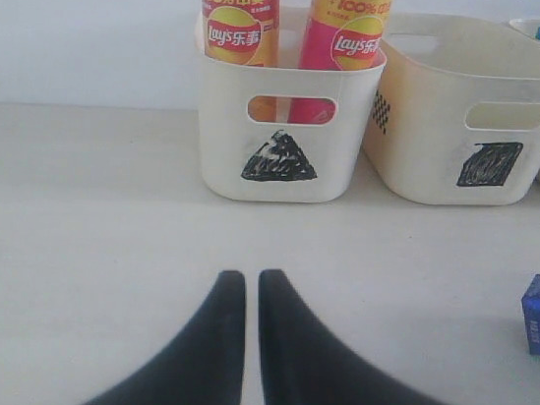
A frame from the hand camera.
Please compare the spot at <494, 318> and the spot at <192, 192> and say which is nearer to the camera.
The spot at <494, 318>.
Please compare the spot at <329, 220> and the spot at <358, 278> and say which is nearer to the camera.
The spot at <358, 278>.
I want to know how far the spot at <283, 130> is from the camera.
Approximately 41.5 cm.
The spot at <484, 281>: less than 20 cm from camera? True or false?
False.
